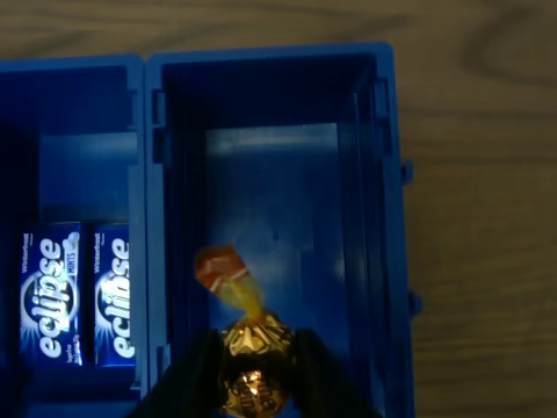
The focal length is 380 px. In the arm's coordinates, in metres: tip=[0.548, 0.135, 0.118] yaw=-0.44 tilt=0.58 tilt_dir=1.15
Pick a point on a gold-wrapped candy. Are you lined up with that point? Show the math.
Gold-wrapped candy: at (254, 347)
Spot straight below the gripper: (264, 329)
Gap right in the image ≈ -0.001 m
Gap up in the image ≈ 0.000 m
Image right, in the arm's axes = (cos(yaw), sin(yaw)) = (cos(-0.44), sin(-0.44)) = (0.905, -0.426)
Image up, in the arm's axes = (-sin(yaw), cos(yaw)) = (0.426, 0.905)
Move = gap right × image right + gap up × image up = -0.001 × (0.905, -0.426) + 0.000 × (0.426, 0.905) = (-0.001, 0.000) m
Target = tip + move = (0.548, 0.135) + (-0.001, 0.000) = (0.547, 0.135) m
Length of the move = √((-0.001)² + 0.000²) = 0.001 m
Lined up (within 0.02 m)? 0.001 < 0.02, so yes
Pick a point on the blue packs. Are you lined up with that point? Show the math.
Blue packs: at (79, 295)
Spot straight below the gripper: (264, 329)
Gap right in the image ≈ -0.096 m
Gap up in the image ≈ -0.007 m, ignoring height (the point only appears above the landing spot because of the viewpoint)
Image right, in the arm's axes = (cos(yaw), sin(yaw)) = (cos(-0.44), sin(-0.44)) = (0.905, -0.426)
Image up, in the arm's axes = (-sin(yaw), cos(yaw)) = (0.426, 0.905)
Move = gap right × image right + gap up × image up = -0.096 × (0.905, -0.426) + (-0.007) × (0.426, 0.905) = (-0.090, 0.035) m
Target = tip + move = (0.548, 0.135) + (-0.090, 0.035) = (0.458, 0.170) m
Length of the move = √((-0.090)² + 0.035²) = 0.097 m
Lined up (within 0.02 m)? 0.097 ≥ 0.02, so no
